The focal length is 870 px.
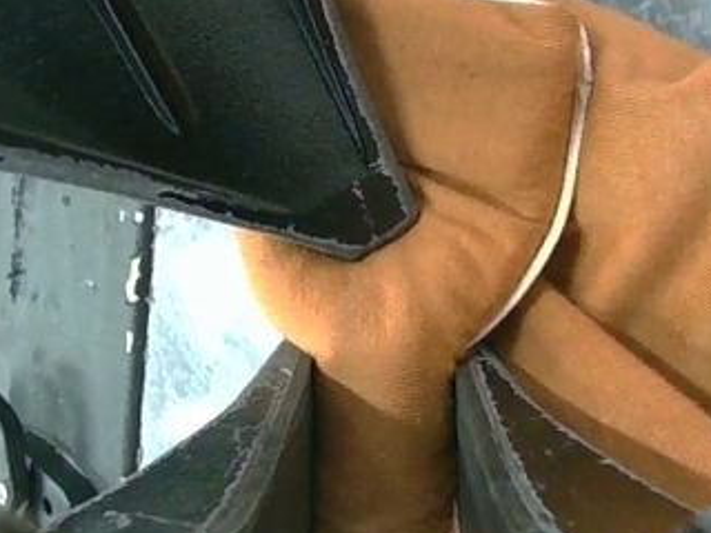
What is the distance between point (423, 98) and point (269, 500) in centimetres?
6.1

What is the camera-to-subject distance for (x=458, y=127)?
12.1 centimetres

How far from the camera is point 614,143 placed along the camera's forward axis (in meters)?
0.12

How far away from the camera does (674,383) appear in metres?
0.12

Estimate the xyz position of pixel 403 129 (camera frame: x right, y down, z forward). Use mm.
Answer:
(7, -20, 124)

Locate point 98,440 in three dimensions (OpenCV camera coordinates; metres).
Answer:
(-0.076, 0.052, 0.264)

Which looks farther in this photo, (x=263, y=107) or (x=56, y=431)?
(x=56, y=431)

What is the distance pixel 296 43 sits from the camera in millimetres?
114

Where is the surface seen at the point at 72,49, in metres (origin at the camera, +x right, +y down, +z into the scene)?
(-0.033, -0.025, 0.102)

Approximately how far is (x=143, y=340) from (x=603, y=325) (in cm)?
14.8

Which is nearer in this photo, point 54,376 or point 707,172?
point 707,172

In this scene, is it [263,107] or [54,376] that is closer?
[263,107]

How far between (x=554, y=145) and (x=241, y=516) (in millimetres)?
68

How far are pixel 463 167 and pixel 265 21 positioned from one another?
0.112ft

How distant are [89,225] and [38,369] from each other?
6.0cm

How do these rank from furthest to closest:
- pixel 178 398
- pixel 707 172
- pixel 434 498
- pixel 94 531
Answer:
pixel 178 398, pixel 434 498, pixel 707 172, pixel 94 531

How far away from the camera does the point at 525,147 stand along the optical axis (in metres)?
0.12

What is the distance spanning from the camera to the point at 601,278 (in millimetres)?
123

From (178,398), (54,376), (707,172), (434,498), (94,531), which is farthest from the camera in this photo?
(54,376)

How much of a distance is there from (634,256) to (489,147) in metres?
0.03

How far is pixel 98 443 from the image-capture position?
26.4 cm

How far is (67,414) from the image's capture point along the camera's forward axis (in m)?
0.27

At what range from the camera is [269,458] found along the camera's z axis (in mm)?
95
